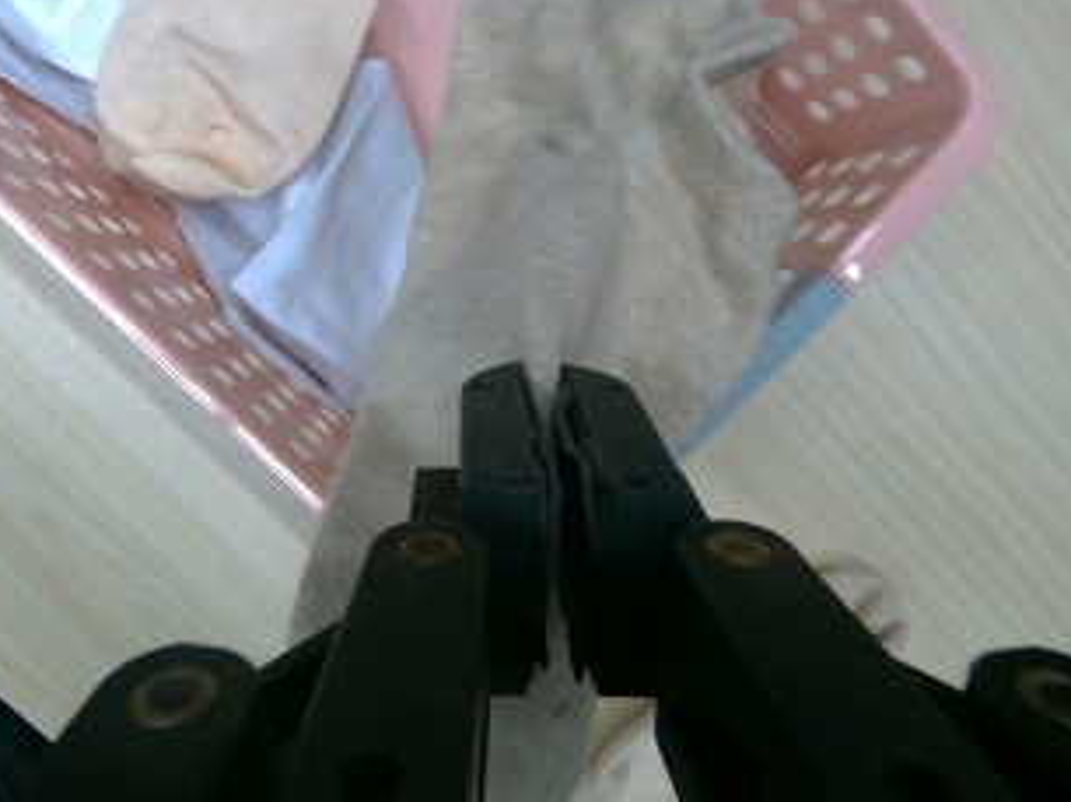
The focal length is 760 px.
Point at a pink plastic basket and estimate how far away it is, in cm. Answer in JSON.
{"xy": [876, 110], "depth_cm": 23.4}
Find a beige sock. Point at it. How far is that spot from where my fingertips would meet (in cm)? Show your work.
Where the fingertips would meet: pixel (534, 439), depth ≈ 11.2 cm
Beige sock: pixel (236, 40), depth ≈ 24.1 cm
Ahead = object depth - fingertip depth = 24.1 - 11.2 = 12.9 cm
Right of the fingertips ≈ -8.4 cm
Down from the fingertips ≈ -11.8 cm
Distance = √(ahead² + right² + down²) = √(12.9² + (-8.4)² + (-11.8)²) = 19.4 cm
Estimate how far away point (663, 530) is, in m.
0.078
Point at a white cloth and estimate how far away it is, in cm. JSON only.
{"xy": [50, 1], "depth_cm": 25.1}
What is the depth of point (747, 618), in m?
0.062
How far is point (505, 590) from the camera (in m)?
0.080
